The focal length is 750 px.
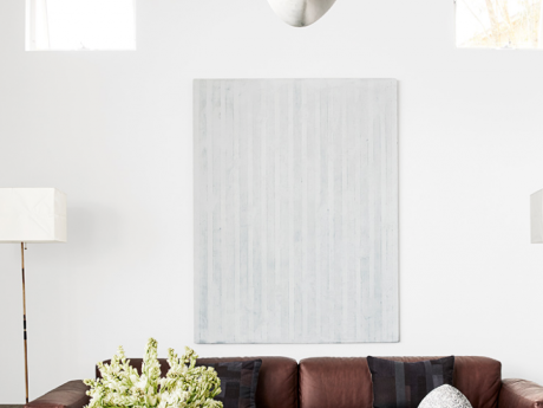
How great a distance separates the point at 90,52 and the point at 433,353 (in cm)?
325

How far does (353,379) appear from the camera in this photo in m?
4.66

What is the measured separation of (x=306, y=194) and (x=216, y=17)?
1.42 metres

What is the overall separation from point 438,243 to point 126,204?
7.32ft

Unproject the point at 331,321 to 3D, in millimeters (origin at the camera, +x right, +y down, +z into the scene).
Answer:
(421, 823, 5183)

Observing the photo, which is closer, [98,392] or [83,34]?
[98,392]

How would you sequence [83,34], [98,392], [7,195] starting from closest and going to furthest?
[98,392]
[7,195]
[83,34]

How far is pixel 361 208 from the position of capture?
17.3ft

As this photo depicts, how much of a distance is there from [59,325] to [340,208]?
2.16 meters

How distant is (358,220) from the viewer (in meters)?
5.26

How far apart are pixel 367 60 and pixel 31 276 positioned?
9.28 feet

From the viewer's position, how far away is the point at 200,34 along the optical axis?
5.53 metres

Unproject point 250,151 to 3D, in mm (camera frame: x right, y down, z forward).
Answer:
(-139, -356, 5361)

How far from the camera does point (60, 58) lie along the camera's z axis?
5.57 meters

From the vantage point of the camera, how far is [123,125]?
5.49m

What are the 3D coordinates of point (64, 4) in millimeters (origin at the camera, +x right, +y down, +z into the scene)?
(-1512, -1448, 5815)

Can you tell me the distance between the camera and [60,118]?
18.1 feet

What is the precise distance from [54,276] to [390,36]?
293 centimetres

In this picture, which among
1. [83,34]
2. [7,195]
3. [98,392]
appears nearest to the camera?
[98,392]

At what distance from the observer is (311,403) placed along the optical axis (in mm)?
4608

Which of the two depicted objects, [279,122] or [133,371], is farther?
[279,122]

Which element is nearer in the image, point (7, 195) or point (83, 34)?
point (7, 195)

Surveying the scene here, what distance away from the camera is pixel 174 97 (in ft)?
18.0
